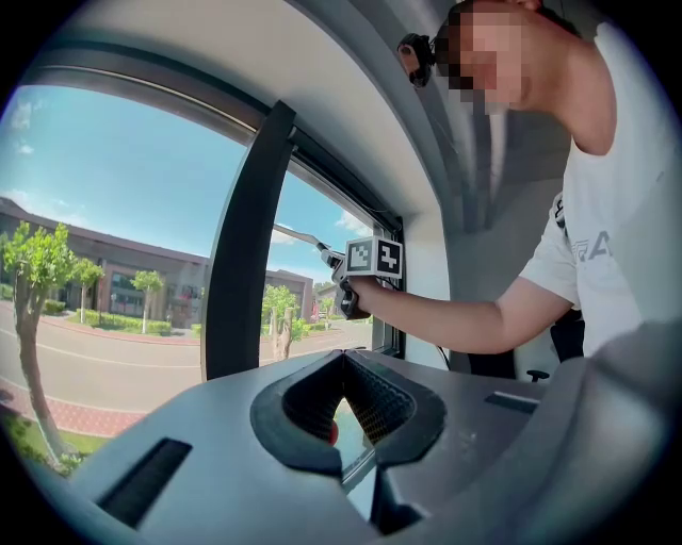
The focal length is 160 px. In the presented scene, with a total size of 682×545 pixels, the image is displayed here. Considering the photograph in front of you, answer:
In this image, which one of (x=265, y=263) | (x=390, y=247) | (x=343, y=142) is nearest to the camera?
(x=390, y=247)

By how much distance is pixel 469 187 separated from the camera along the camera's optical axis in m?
0.937

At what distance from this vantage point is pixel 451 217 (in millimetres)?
1371

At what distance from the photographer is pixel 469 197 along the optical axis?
3.394ft

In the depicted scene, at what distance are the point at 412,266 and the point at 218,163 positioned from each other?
3.420 feet

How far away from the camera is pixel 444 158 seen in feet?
2.452

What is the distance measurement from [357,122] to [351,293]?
1.885ft

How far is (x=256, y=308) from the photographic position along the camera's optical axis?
12.62 inches

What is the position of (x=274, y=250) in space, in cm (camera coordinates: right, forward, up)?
(-20.9, 48.3, 6.5)

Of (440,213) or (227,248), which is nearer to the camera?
(227,248)

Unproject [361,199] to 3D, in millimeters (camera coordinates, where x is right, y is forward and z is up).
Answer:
(95, 702, 330)

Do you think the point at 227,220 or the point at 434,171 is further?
the point at 434,171

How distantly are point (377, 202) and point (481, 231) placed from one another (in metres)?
1.601

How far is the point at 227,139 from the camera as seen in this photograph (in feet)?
1.082

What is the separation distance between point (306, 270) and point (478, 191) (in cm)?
138.6

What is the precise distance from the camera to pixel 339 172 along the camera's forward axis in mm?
573

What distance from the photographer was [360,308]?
1.055 ft
